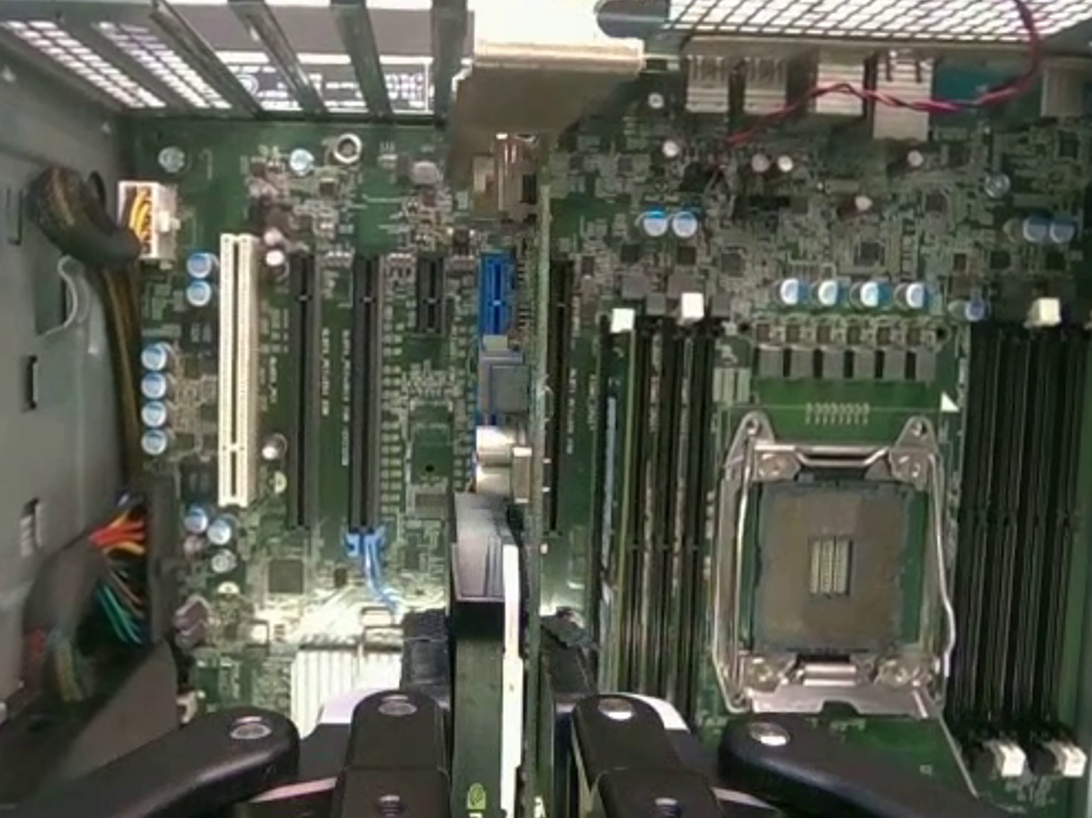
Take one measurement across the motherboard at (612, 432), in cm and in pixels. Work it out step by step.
True size ≈ 31.5 cm
Edge pixels: (144, 396), (1089, 470)
Size in pixels = √((1089 - 144)² + (470 - 396)²) = 948 px
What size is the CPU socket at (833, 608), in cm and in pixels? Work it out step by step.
True size ≈ 8.6 cm
Edge pixels: (831, 702), (837, 444)
Size in pixels = √((837 - 831)² + (702 - 444)²) = 258 px
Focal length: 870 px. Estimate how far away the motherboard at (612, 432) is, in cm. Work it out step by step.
Distance = focal length · true size / size in pixels = 870 · 31.5 / 948 = 28.9 cm
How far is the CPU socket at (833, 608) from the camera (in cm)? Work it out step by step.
Distance = focal length · true size / size in pixels = 870 · 8.6 / 258 = 29.0 cm
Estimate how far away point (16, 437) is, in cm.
22.0
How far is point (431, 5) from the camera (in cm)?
17.6
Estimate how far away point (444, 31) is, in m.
0.191
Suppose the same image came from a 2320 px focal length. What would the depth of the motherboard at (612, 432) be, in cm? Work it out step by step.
Distance = focal length · true size / size in pixels = 2320 · 31.5 / 948 = 77.1 cm
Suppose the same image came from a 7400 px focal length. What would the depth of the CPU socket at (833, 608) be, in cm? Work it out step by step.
Distance = focal length · true size / size in pixels = 7400 · 8.6 / 258 = 246.7 cm
